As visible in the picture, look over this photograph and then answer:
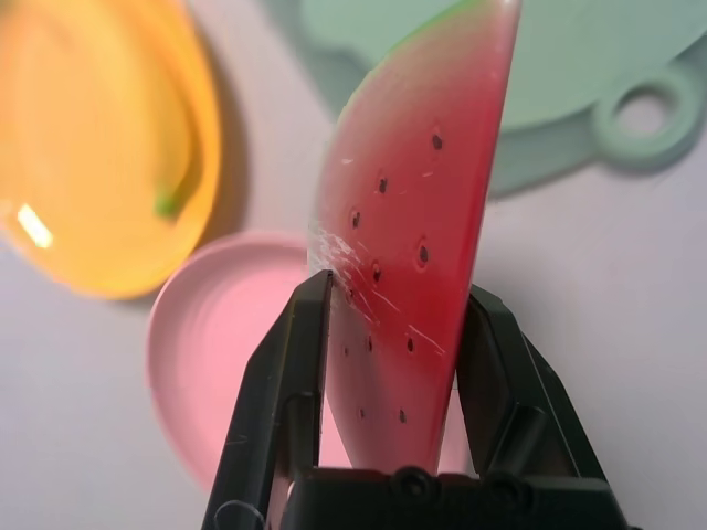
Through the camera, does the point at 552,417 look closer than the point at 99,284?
Yes

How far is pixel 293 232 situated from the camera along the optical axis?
222 millimetres

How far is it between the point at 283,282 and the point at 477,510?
18.1cm

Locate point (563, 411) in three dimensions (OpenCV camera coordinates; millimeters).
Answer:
(39, 26, 80)

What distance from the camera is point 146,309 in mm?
267

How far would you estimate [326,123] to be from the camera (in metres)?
0.200

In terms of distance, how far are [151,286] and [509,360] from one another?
0.220 metres

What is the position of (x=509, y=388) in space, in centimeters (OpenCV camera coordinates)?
(3.0, 2.3, 8.3)

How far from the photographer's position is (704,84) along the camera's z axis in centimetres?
15.6

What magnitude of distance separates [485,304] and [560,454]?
40mm

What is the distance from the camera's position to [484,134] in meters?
0.075

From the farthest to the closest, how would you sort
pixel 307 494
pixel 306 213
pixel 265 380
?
pixel 306 213 > pixel 265 380 > pixel 307 494

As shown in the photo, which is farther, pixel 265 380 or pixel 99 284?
pixel 99 284

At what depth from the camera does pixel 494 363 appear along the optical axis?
0.298 ft

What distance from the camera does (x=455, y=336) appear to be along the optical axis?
0.282 ft

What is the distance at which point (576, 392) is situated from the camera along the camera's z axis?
0.634ft

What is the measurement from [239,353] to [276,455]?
187 millimetres
